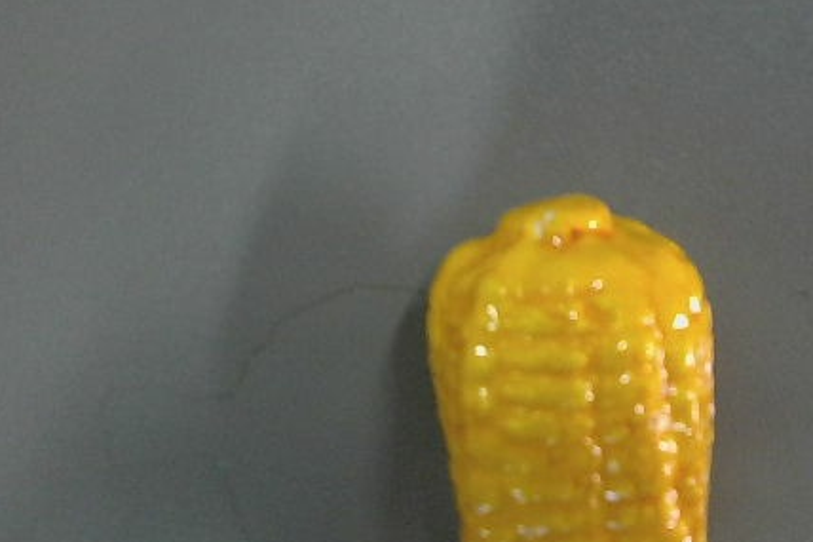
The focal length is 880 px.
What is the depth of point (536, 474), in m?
0.11
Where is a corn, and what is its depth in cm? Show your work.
Position in the image: (570, 316)
Edges: (437, 397), (711, 397)
Size in pixels = 711 − 437 = 274 px
Actual size ≈ 3.8 cm
Depth = focal length × actual size ÷ size in pixels = 880 × 3.8 ÷ 274 = 12.2 cm
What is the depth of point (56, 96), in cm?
15.3
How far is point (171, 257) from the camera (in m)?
0.16
